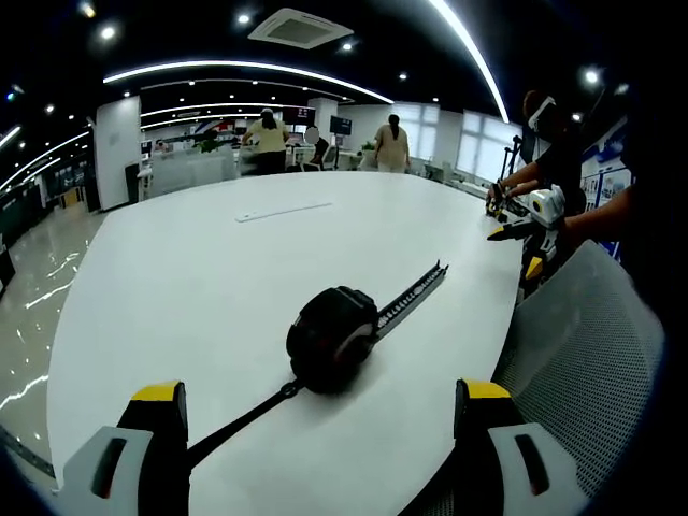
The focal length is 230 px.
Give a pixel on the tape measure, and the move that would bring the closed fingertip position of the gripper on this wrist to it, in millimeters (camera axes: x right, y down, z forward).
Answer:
(331, 337), offset (-4, -12, 49)

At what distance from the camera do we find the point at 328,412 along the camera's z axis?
0.579ft

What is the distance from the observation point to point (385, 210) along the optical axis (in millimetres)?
677

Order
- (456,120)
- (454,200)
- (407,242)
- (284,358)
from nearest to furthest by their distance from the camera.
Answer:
(284,358) < (407,242) < (454,200) < (456,120)

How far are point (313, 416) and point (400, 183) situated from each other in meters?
1.263

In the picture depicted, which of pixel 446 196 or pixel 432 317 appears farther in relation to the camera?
pixel 446 196

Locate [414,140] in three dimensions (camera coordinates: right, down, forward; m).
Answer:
(2.365, -3.820, 5.457)

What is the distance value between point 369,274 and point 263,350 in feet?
0.682

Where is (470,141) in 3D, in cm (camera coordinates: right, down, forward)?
(348.7, -332.9, 427.2)

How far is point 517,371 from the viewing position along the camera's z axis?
0.668 feet

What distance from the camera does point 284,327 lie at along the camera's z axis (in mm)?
258

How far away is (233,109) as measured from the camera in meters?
5.281

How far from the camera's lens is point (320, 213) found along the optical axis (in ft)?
1.966

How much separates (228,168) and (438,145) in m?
5.956

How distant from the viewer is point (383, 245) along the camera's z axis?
1.517 ft

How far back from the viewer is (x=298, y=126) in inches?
204.58

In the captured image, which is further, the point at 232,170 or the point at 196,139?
the point at 196,139

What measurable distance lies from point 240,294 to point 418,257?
0.334m
